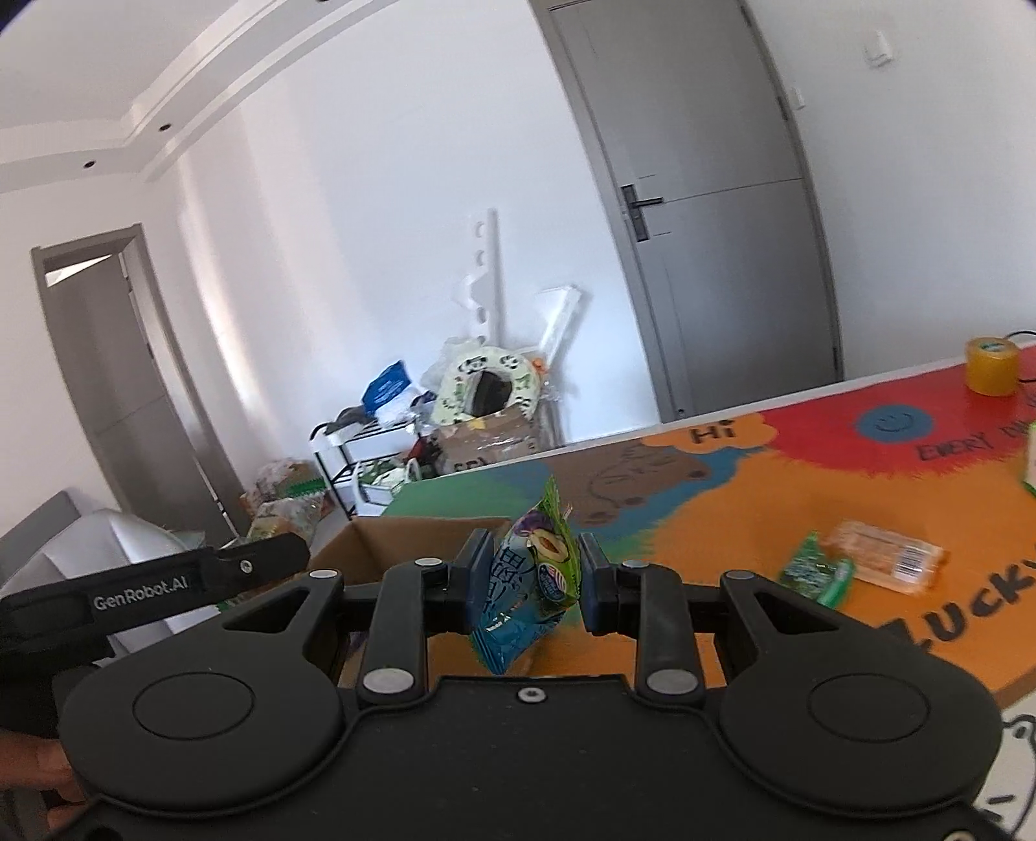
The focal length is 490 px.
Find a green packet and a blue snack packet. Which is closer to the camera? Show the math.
Green packet: at (810, 573), depth ~ 26.2 cm
Blue snack packet: at (534, 576), depth ~ 12.4 cm
Comparison: 12.4 < 26.2
Answer: blue snack packet
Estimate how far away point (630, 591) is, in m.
0.097
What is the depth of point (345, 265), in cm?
199.9
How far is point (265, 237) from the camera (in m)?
2.007
